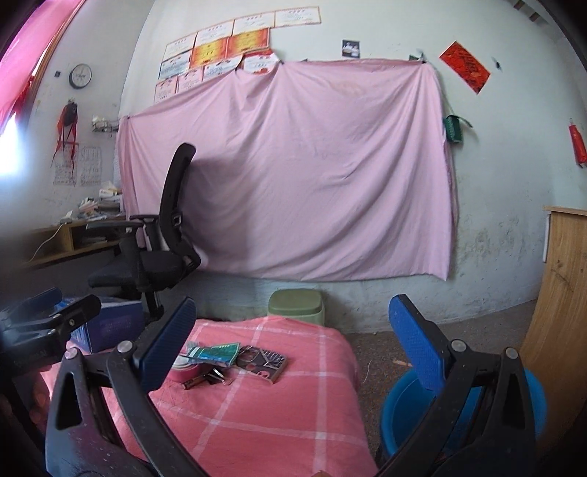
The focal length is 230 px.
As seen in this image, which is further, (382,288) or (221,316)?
(221,316)

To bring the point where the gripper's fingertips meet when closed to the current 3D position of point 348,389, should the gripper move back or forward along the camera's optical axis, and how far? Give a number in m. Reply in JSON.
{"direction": "forward", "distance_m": 0.077}

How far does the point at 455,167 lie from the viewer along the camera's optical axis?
2.831 ft

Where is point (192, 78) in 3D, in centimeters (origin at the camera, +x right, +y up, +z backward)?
(-58.5, 93.7, -102.3)

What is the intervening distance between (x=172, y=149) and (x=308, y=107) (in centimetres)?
75.0

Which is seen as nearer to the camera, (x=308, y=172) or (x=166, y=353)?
(x=166, y=353)

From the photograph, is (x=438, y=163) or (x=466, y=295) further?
(x=466, y=295)

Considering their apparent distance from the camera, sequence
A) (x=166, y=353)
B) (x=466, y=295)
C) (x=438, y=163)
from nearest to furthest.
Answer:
1. (x=166, y=353)
2. (x=438, y=163)
3. (x=466, y=295)

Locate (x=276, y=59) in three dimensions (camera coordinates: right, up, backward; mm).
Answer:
(-69, 919, -918)

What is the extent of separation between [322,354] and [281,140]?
0.923 metres

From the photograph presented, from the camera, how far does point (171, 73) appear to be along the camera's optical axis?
3.435ft

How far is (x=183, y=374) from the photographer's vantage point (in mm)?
210

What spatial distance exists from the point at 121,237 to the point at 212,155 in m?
0.607

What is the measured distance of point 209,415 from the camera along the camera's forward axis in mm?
160

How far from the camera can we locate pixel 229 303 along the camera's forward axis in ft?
3.810

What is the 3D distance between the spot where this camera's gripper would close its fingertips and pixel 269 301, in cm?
83.0

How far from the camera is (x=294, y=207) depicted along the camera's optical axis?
998 mm

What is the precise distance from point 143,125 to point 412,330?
60.25 inches

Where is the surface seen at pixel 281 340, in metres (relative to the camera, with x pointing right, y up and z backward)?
(-0.012, -0.159, -0.309)

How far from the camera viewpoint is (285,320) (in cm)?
36.7

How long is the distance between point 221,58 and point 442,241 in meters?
1.533

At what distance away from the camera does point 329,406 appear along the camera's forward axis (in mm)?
177

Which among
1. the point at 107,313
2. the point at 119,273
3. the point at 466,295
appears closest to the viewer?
the point at 107,313

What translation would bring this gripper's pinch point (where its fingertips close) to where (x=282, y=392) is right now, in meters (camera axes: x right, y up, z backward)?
(-0.010, -0.137, -0.075)

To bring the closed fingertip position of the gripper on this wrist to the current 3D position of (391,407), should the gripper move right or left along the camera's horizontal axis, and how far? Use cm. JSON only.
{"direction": "right", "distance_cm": 12.8}

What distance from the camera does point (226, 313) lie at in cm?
117.6

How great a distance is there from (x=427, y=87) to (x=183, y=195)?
1.368 meters
